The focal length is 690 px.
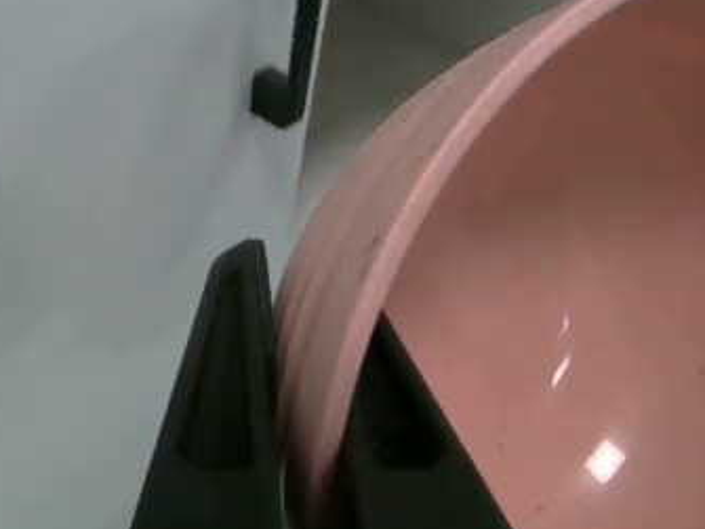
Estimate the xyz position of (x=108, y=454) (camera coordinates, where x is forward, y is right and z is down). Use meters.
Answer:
(0.370, -0.140, 0.109)

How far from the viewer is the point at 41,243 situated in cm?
24.5

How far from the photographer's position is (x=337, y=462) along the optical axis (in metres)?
0.082

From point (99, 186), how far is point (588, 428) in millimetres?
189

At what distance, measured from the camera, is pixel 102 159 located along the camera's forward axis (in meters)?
0.250

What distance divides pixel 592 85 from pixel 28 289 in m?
0.209

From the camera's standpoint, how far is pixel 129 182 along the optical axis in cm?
27.0

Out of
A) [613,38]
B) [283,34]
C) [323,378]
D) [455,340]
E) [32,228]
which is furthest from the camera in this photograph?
[283,34]

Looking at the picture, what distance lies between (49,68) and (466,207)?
0.143 metres

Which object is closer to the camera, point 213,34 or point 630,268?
point 630,268

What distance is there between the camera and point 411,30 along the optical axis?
2.403 feet

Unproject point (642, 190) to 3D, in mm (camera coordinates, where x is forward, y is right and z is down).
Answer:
(167, 64, -16)

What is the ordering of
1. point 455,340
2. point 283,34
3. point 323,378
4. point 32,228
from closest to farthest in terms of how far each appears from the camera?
1. point 323,378
2. point 455,340
3. point 32,228
4. point 283,34

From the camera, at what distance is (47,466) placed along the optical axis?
0.328 m

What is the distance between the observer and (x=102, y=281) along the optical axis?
288 millimetres

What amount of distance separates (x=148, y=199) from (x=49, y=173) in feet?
0.186

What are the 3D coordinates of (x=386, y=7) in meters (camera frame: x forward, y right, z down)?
(0.737, 0.030, -0.265)

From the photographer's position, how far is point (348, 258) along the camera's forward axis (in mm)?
91

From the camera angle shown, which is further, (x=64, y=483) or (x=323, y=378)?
(x=64, y=483)

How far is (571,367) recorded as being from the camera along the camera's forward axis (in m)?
0.179

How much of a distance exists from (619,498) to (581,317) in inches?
1.78

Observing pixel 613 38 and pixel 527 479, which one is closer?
pixel 613 38
